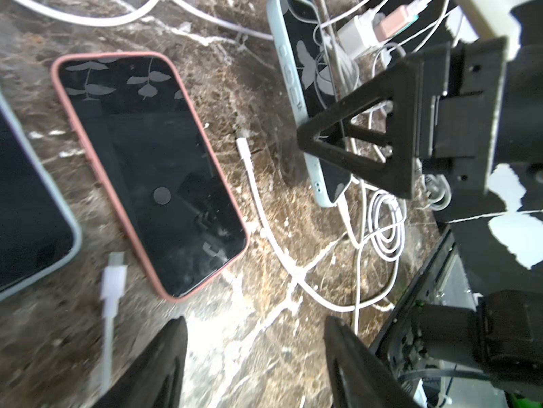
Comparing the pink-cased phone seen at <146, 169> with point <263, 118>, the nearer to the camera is the pink-cased phone seen at <146, 169>.
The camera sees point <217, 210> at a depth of 16.7 centimetres.
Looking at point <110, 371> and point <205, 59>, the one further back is point <205, 59>.
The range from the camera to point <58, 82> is 11.6 centimetres.
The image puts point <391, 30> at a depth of 38.9 centimetres.
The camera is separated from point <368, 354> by 7.6 centimetres.
